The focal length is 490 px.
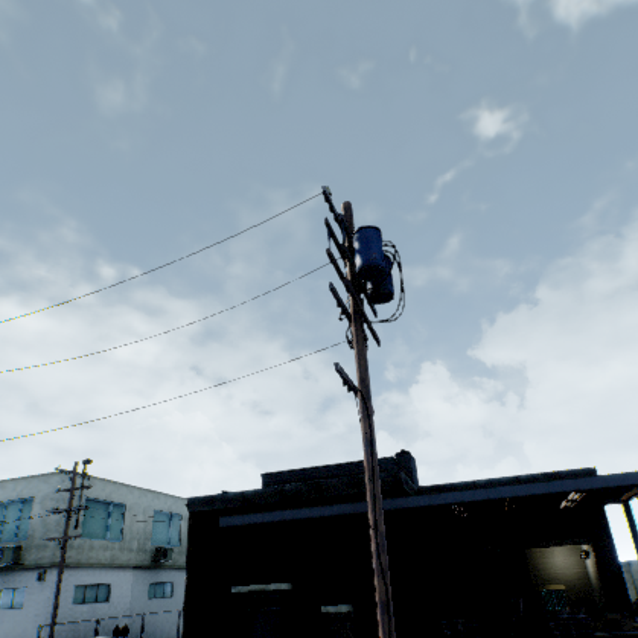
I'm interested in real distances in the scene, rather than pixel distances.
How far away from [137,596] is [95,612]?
3.74 metres

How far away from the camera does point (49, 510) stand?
24564mm

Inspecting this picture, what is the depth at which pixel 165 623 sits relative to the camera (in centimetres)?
3156

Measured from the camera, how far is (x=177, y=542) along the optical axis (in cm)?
3503

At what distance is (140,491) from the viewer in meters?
32.5

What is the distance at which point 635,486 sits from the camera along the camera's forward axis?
54.9 feet

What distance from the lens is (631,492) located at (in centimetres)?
1747

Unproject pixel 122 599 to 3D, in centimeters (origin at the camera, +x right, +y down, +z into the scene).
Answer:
(-1228, 1768, 2865)

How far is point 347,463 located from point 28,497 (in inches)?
747

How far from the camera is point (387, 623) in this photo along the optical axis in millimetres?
6121

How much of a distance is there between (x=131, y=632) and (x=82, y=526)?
26.0ft

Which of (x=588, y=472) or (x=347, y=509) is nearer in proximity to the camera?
(x=347, y=509)

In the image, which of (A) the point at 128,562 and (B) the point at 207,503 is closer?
(B) the point at 207,503

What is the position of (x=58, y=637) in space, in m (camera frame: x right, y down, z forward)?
(-13.73, 16.91, 23.97)

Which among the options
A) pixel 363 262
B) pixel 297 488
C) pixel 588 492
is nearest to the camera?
pixel 363 262

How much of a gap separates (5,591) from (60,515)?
16.4 feet

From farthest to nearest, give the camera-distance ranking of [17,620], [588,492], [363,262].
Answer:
[17,620] > [588,492] > [363,262]

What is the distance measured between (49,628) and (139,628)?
7.27 m

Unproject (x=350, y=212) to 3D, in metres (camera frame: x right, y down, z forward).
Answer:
(0.62, -1.95, 9.73)

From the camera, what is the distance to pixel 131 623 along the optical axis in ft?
94.5

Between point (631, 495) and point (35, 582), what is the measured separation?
28991 millimetres

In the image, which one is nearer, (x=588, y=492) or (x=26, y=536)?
(x=588, y=492)

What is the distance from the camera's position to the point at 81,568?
26471mm
